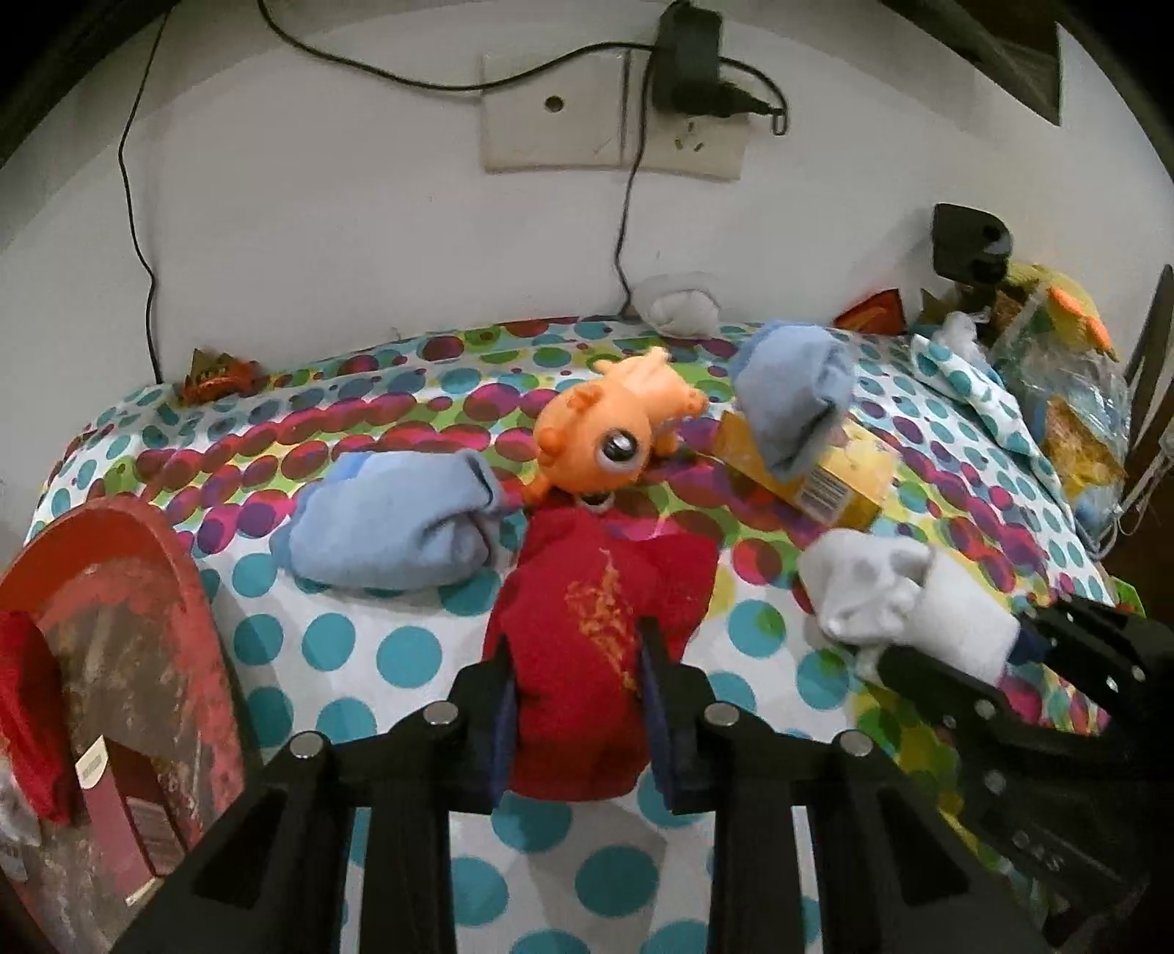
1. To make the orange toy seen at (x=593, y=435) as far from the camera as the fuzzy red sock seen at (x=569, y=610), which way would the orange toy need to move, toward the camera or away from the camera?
toward the camera
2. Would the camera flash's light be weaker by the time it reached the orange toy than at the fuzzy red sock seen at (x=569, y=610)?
yes
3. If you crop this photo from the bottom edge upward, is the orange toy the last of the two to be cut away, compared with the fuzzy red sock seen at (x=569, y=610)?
yes
